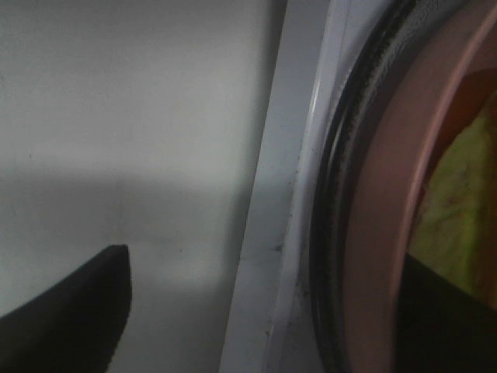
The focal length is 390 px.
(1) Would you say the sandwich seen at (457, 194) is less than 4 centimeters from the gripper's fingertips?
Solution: no
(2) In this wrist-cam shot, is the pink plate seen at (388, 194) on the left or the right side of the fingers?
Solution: right
